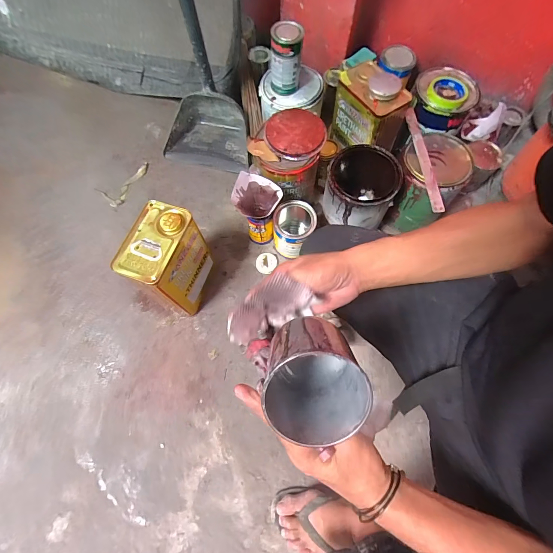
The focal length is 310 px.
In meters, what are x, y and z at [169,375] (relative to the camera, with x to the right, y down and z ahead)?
(-0.258, 0.238, 0.735)

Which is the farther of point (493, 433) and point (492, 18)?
point (492, 18)

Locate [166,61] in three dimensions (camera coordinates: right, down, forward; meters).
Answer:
(-0.327, -0.643, 0.916)

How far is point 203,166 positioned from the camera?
3.048 ft

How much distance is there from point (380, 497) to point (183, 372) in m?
0.554

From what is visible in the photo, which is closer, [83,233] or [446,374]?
[446,374]

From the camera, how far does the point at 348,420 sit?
0.237 metres

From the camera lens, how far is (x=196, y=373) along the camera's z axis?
73.9 centimetres

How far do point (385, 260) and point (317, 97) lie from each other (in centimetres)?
55.6

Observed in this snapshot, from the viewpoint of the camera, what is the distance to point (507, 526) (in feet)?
0.912

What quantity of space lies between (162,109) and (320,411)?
1.083 meters

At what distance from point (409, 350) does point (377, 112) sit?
524 mm

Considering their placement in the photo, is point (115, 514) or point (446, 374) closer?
point (446, 374)

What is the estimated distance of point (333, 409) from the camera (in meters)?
0.260

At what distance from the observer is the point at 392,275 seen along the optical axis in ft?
1.262

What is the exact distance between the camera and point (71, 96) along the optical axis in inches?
39.79

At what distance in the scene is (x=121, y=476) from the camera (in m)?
0.655

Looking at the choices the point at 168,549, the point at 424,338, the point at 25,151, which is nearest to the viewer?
the point at 424,338

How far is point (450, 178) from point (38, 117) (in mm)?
1219

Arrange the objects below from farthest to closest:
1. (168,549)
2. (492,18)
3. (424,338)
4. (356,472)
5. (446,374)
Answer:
(492,18) → (168,549) → (424,338) → (446,374) → (356,472)

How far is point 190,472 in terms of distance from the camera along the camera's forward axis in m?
0.665

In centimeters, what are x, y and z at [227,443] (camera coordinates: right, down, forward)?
(-10.9, 37.1, 68.2)

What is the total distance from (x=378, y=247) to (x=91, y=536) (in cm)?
77.7
